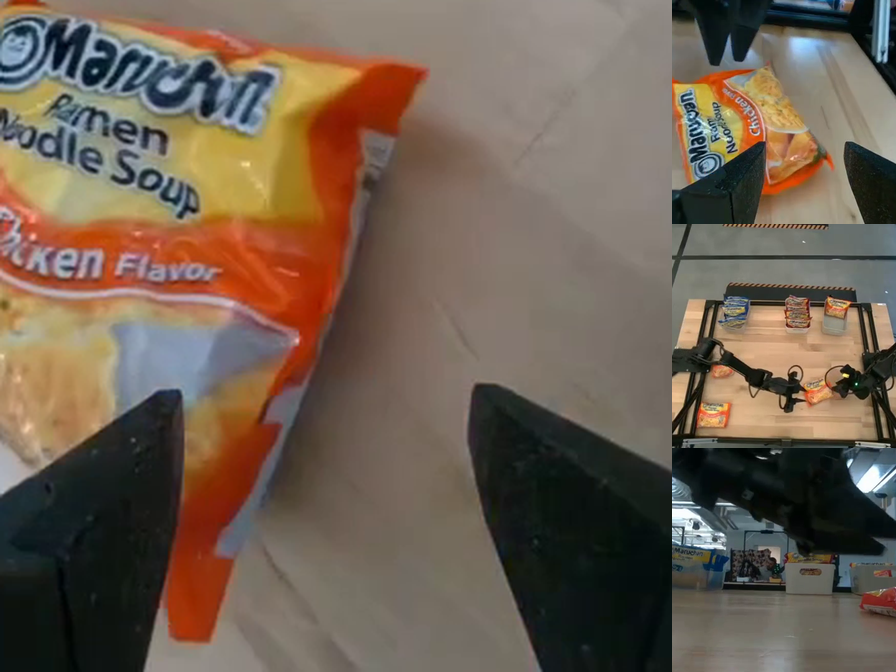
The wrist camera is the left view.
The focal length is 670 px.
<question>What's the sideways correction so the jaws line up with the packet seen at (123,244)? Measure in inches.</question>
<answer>1.6 inches left to line up with the packet seen at (123,244).</answer>
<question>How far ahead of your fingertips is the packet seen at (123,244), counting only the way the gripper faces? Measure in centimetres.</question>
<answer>That'd be 4.2 centimetres.</answer>
